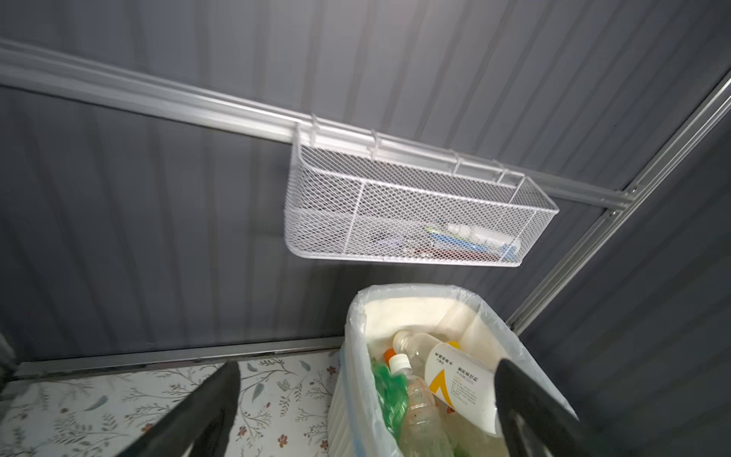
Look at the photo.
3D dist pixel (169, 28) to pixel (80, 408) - 54.0 centimetres
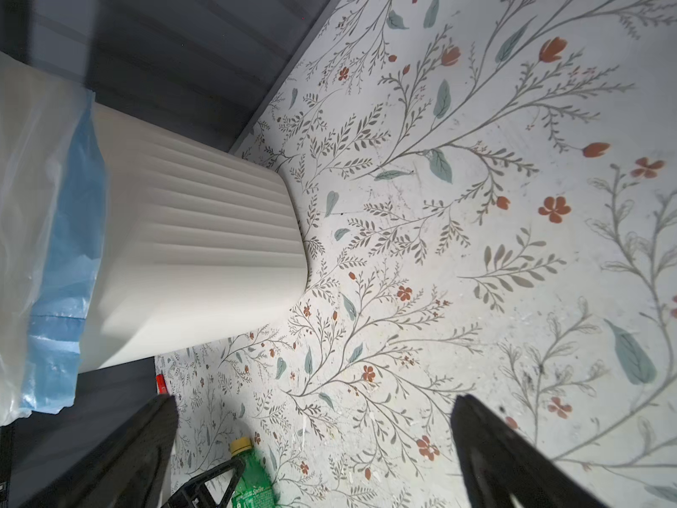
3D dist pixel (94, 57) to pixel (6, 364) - 36.8 centimetres
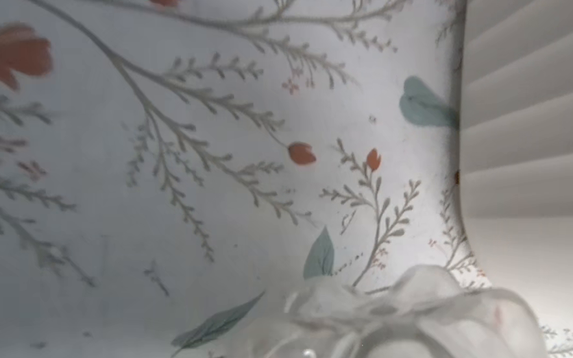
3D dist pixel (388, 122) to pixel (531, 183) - 6.1 centimetres
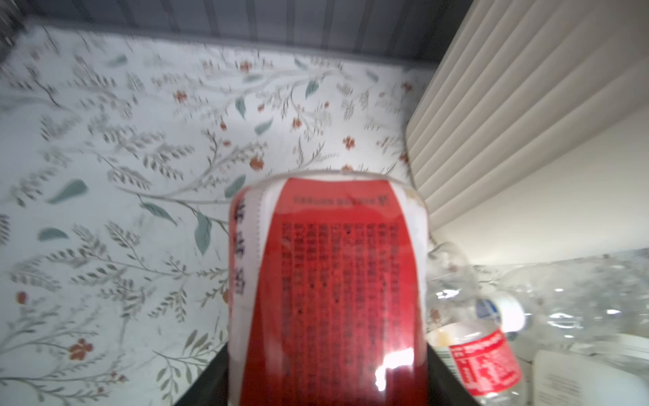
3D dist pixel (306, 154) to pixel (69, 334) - 25.0 centimetres
